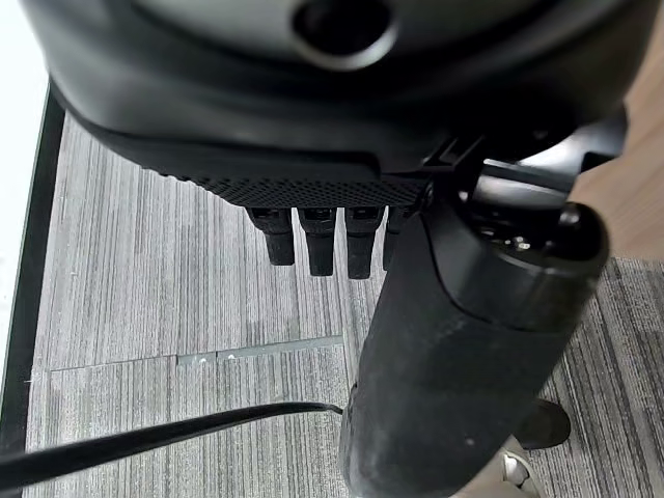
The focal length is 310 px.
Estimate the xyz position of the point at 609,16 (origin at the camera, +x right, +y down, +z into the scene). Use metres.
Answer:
(0.033, -0.031, 0.038)

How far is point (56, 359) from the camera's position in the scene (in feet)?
1.91

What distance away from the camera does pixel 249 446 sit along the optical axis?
0.50 meters

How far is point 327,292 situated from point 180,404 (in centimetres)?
30.9

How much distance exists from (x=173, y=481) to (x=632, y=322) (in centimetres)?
72.9

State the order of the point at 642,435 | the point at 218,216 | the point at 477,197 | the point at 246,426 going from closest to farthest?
1. the point at 477,197
2. the point at 642,435
3. the point at 246,426
4. the point at 218,216

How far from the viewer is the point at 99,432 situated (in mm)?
535

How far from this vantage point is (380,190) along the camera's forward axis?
0.260 ft

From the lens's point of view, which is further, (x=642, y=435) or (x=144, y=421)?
(x=144, y=421)

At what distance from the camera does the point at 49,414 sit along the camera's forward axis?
1.822 ft

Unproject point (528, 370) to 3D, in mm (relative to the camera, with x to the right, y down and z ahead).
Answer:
(37, 22, 63)

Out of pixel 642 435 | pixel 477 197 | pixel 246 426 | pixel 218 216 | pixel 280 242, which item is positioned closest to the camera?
pixel 477 197

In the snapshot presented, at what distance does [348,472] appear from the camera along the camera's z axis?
0.10 m

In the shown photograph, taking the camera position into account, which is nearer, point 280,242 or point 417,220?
point 417,220

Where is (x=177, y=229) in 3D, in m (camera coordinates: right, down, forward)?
(-0.332, -0.061, 0.616)

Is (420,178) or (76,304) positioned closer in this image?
(420,178)

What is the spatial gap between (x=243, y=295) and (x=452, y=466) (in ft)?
1.72

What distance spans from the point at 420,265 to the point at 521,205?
0.073 ft

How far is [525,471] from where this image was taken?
0.618 feet

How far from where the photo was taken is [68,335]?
0.59 metres

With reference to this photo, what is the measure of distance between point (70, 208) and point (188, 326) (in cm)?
40.7

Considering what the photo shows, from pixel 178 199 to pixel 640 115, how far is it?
27.12 inches

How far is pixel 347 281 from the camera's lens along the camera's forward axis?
0.53 meters
